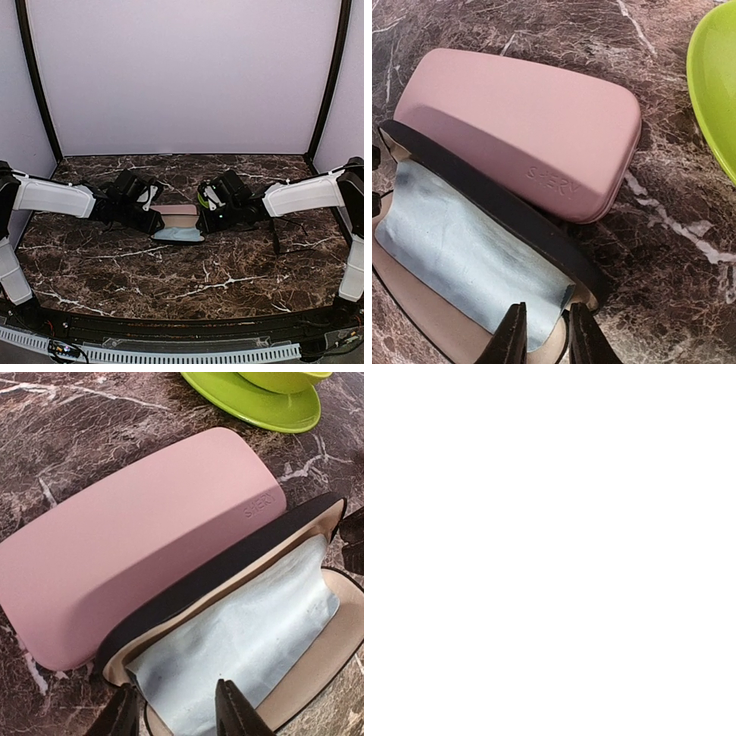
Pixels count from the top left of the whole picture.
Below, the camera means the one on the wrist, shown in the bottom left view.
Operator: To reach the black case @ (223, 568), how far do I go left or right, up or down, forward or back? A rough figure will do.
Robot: Head 16 millimetres right, 44 millimetres up and 22 millimetres forward.
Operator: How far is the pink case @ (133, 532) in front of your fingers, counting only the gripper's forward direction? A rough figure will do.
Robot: Something like 50 millimetres.
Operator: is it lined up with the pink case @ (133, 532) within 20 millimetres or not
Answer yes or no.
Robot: No.
